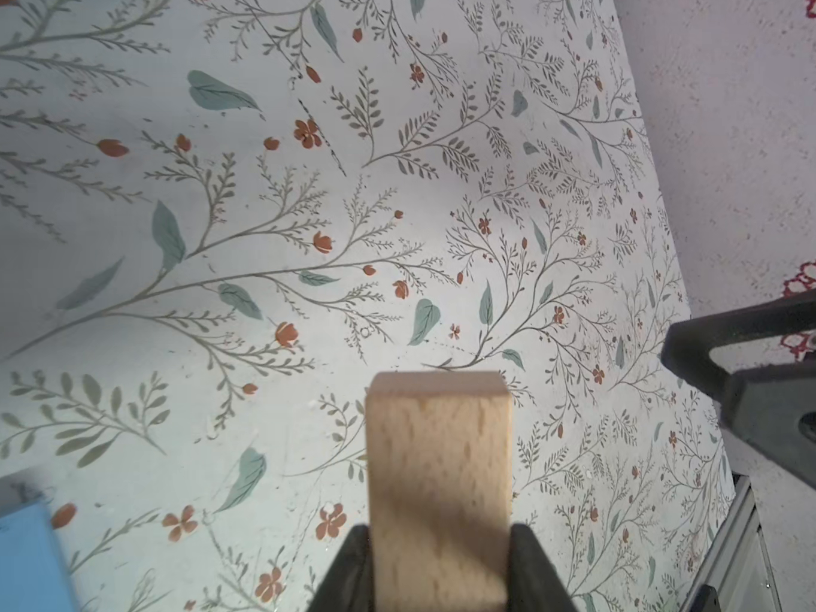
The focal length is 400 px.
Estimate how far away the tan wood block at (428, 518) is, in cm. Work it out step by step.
Actual size ~ 2.8 cm
Edge pixels: (370, 518), (509, 518)
Apparent size = 509 - 370 = 139 px
Distance from the camera = focal length * actual size / apparent size = 400 * 2.8 / 139 = 8.1 cm
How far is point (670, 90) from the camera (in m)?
0.572
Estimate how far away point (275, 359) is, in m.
0.206
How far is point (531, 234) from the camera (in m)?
0.355
